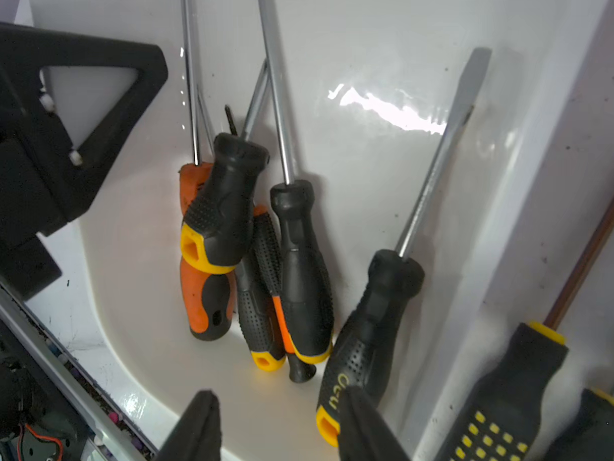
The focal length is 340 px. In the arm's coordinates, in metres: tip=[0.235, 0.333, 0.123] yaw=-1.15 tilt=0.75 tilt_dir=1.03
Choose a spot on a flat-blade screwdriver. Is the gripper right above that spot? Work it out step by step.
Flat-blade screwdriver: pixel (306, 291)
Spot straight below the gripper: (278, 410)
Offset right in the image ≈ -0.017 m (measured in the arm's xy plane; from this camera angle, the point appears right of the landing spot)
Offset up in the image ≈ 0.026 m
Image right, in the arm's axes = (cos(yaw), sin(yaw)) = (cos(-1.15), sin(-1.15)) = (0.408, -0.913)
Image up, in the arm's axes = (-sin(yaw), cos(yaw)) = (0.913, 0.408)
Move = offset right * image right + offset up * image up = -0.017 * (0.408, -0.913) + 0.026 * (0.913, 0.408) = (0.017, 0.026) m
Target = tip + move = (0.235, 0.333) + (0.017, 0.026) = (0.252, 0.359) m
Length of the move = sqrt(0.017^2 + 0.026^2) = 0.031 m
Lined up (within 0.02 m)? 0.031 >= 0.02, so no
